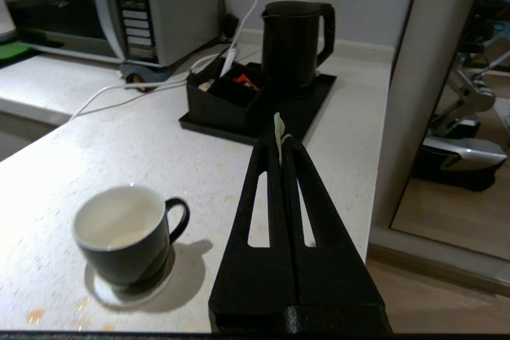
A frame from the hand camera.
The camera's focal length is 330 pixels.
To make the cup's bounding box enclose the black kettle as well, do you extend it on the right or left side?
right
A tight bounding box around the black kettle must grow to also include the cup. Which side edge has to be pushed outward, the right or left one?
left
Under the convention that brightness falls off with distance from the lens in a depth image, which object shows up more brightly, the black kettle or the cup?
the cup
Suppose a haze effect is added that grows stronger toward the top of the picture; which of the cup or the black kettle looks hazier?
the black kettle
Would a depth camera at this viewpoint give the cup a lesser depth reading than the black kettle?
yes
